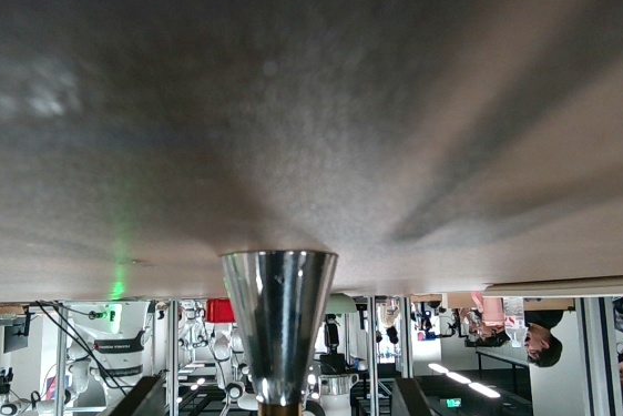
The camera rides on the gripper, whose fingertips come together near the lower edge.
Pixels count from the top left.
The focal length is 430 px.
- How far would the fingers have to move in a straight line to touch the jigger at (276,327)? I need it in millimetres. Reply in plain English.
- approx 45 millimetres
